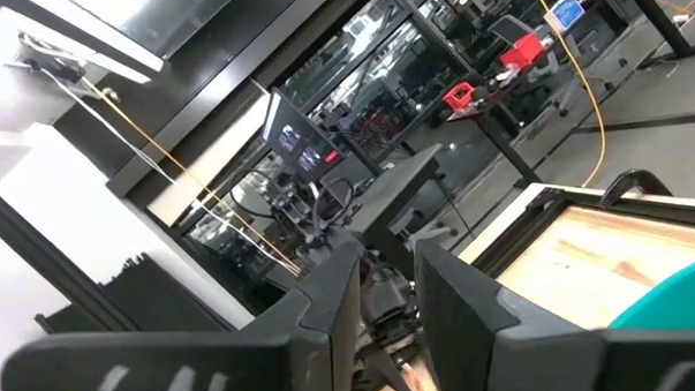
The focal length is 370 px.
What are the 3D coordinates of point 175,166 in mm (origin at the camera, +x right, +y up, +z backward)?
(-1547, 261, -3399)

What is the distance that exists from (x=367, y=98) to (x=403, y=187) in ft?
8.333

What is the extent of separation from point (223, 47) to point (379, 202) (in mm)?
2653

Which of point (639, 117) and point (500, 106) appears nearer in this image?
point (639, 117)

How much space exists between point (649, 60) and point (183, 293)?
4189 millimetres

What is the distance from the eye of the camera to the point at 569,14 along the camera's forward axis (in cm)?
214.2

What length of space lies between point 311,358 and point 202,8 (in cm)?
357.6

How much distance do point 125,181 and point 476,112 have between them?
298.9 cm

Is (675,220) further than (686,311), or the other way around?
(675,220)

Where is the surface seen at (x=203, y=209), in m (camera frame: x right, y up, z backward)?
(-1.322, -0.126, -3.470)

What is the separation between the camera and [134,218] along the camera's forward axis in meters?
3.337

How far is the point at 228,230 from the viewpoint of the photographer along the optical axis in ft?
11.553

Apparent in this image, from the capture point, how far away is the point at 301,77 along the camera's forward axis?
3.518 metres

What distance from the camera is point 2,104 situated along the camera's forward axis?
9.025 feet

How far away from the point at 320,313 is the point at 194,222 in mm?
3695

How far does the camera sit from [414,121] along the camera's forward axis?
3.540 metres

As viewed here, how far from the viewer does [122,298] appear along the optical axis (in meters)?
3.056

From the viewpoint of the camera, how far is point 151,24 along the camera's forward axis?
2.769 meters

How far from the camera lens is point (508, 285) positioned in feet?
2.073

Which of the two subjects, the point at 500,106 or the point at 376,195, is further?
the point at 500,106

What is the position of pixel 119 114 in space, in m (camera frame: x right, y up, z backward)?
(-1.963, 0.696, -3.236)

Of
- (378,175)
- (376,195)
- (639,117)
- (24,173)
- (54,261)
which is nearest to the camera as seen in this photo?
(54,261)

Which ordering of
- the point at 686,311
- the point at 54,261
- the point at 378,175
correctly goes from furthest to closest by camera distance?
the point at 378,175, the point at 54,261, the point at 686,311
